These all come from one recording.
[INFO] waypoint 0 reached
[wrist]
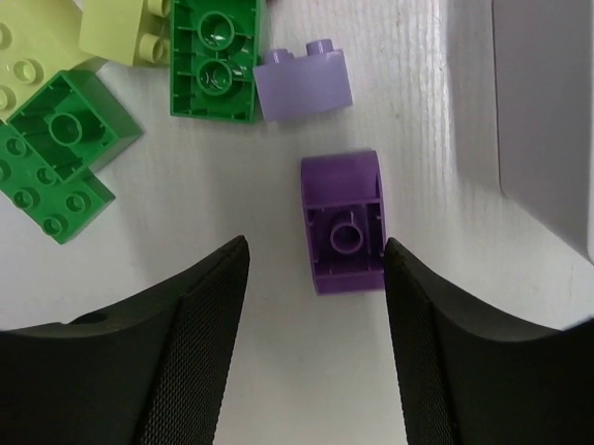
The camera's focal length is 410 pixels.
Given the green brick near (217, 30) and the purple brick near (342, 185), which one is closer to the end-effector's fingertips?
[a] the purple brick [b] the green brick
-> a
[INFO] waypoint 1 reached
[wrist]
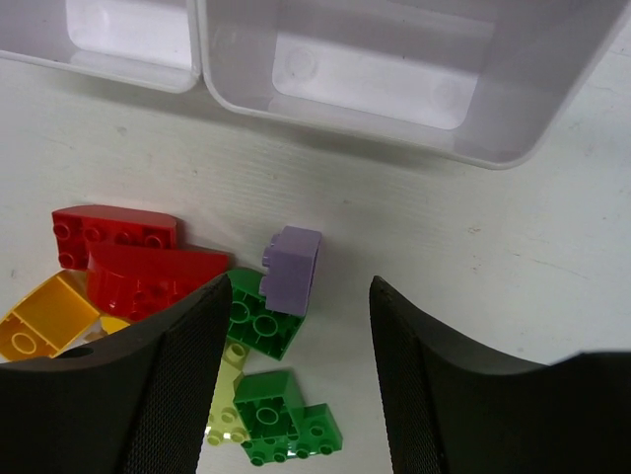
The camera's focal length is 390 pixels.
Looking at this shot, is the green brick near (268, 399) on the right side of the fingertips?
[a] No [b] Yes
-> a
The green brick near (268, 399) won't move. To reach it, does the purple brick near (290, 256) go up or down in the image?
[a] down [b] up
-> a
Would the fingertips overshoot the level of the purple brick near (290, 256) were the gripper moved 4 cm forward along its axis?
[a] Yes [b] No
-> a
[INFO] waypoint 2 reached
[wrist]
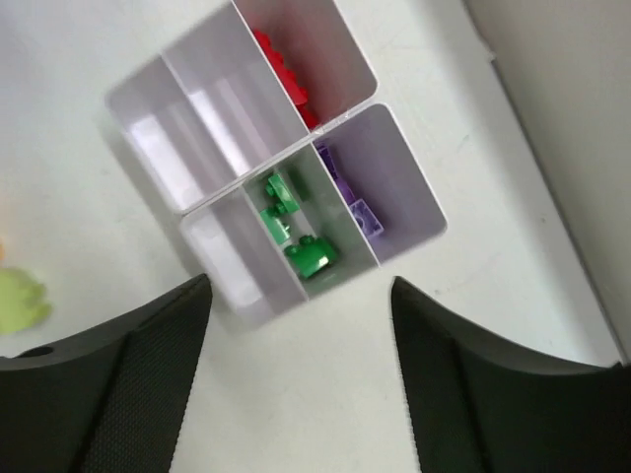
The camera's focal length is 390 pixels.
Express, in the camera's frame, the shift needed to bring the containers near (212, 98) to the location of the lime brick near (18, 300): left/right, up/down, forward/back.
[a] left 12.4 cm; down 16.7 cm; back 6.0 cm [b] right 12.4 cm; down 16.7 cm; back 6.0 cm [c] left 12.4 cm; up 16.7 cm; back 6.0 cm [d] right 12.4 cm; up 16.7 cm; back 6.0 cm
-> a
